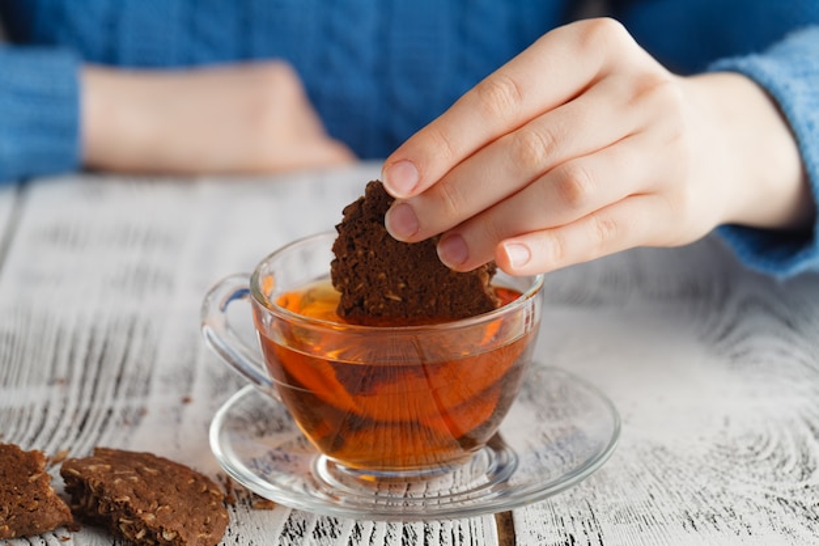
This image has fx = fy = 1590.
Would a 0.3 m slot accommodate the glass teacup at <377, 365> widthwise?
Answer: Yes.
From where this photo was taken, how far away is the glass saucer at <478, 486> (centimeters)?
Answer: Approximately 54 cm.
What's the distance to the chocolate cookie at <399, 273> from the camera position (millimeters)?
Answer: Approximately 536 mm.
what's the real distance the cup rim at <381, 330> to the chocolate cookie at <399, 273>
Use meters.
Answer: Approximately 0.03 m.
